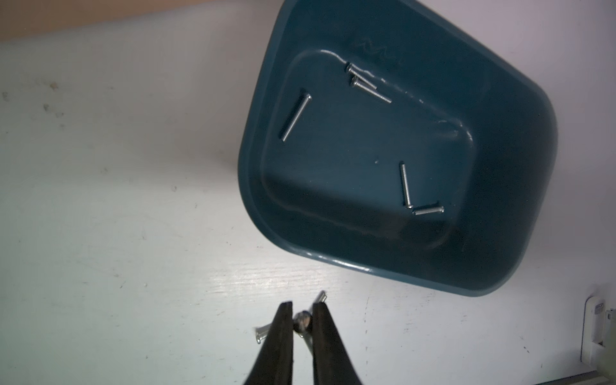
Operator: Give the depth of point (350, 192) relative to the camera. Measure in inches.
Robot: 8.2 in
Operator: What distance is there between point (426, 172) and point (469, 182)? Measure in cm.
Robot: 5.8 cm
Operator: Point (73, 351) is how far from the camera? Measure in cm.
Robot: 16.6 cm
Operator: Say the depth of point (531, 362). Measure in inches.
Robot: 12.1 in
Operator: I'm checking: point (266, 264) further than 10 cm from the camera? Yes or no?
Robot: yes
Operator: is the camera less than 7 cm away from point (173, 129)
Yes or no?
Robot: no
